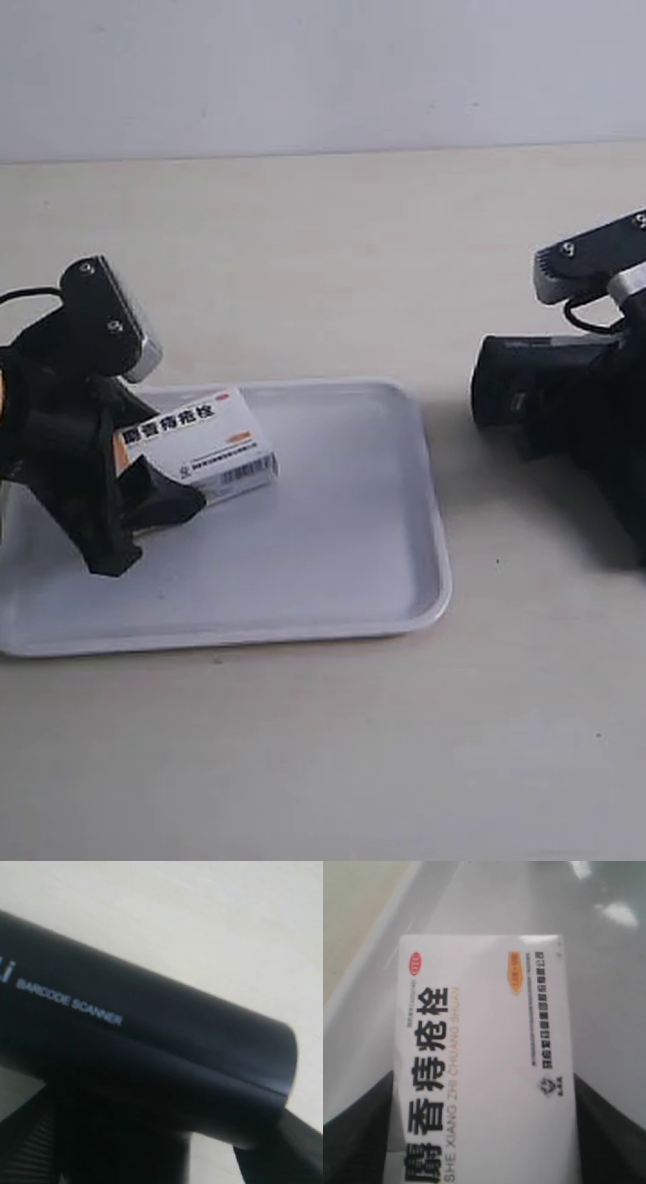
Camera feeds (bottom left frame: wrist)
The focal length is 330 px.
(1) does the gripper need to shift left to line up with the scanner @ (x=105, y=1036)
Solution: Yes
